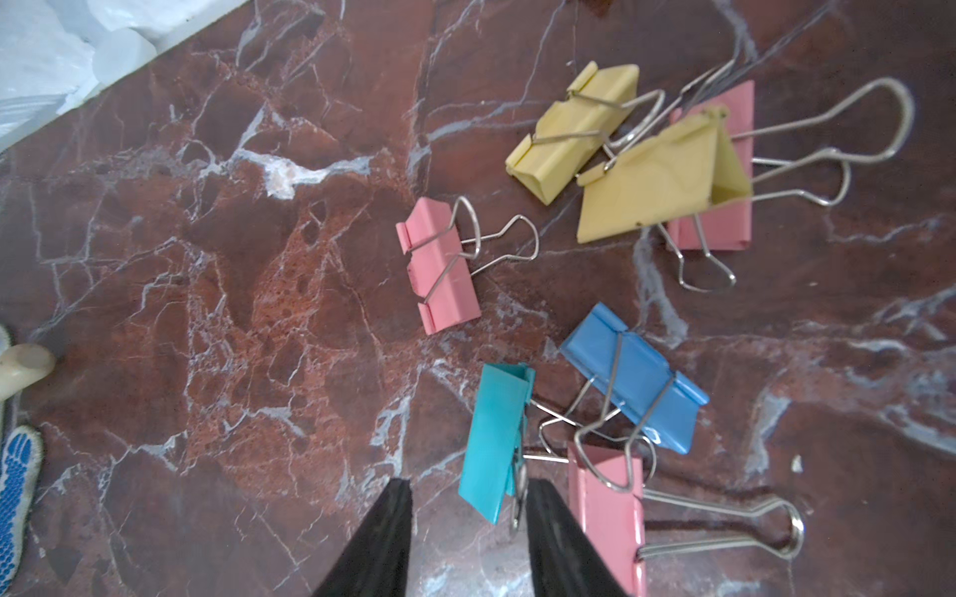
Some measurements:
> In the photo, is the blue clip @ (x=645, y=374) right or left of the pink clip @ (x=449, y=307)?
right
> Suppose the gripper extends 0.1 m forward. Do the fingertips end up beyond the point level with the pink clip @ (x=449, y=307)?
yes
